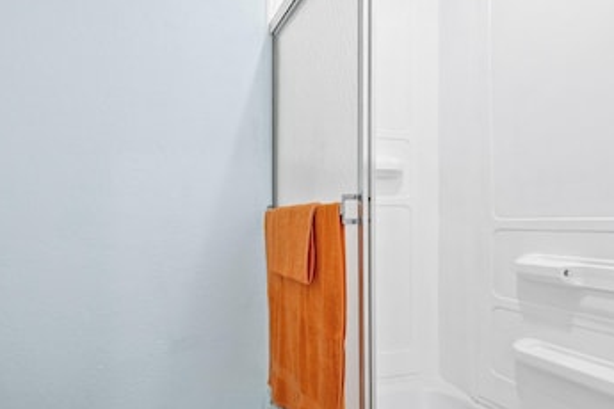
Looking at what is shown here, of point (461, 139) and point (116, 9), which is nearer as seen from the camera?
point (116, 9)

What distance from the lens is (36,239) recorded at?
1.42 m

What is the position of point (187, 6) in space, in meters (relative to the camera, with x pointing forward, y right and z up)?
(1.61, -0.40, 0.65)

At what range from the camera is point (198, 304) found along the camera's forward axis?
1.59m

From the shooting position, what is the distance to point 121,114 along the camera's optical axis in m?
1.52

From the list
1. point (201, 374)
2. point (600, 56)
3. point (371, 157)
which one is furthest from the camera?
point (201, 374)

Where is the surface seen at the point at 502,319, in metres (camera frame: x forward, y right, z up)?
(1.61, 0.65, -0.39)

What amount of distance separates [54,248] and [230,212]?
1.82ft

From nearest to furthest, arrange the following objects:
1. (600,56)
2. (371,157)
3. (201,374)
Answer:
(371,157), (600,56), (201,374)

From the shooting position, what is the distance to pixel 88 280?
4.82 ft

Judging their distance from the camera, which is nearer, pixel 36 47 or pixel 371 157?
pixel 371 157

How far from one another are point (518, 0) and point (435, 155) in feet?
1.96

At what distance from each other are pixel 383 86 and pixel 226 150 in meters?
0.66

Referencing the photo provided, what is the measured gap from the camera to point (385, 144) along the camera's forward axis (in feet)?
5.99

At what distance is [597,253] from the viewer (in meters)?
1.31

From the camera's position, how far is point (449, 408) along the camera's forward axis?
173 centimetres

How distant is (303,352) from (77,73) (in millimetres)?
1082

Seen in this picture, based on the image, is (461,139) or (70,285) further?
(461,139)

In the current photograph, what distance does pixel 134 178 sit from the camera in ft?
5.02

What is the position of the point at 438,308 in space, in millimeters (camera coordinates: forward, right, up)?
(1905, 518, -415)

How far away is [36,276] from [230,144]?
0.73 m

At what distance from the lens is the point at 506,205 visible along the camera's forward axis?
161 cm

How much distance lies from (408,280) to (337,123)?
3.01 ft
